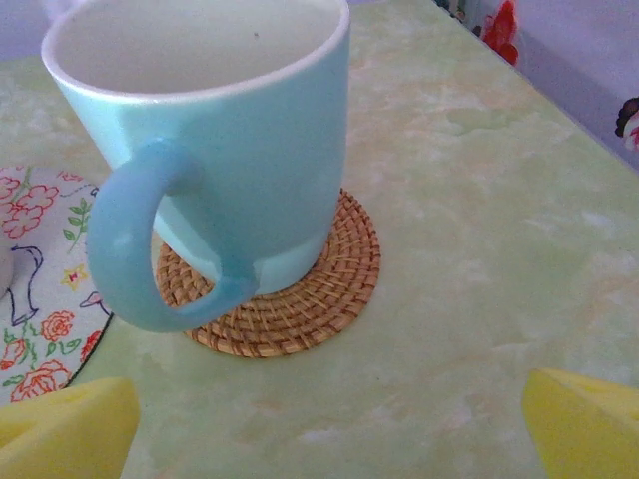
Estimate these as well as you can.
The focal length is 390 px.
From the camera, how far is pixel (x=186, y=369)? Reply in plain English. Along the camera's viewing axis, pixel (x=186, y=369) is 15.8 cm out.
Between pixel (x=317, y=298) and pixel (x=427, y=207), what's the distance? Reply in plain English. The actual distance between pixel (x=317, y=298) and pixel (x=427, y=207) is close to 8.3 cm.
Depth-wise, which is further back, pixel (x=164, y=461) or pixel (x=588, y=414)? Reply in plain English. In terms of distance to the camera, between pixel (x=164, y=461) and pixel (x=588, y=414) the larger belongs to pixel (x=164, y=461).
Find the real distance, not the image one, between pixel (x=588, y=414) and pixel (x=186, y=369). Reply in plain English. Going straight from pixel (x=588, y=414) to pixel (x=186, y=369) covers 13.8 cm.
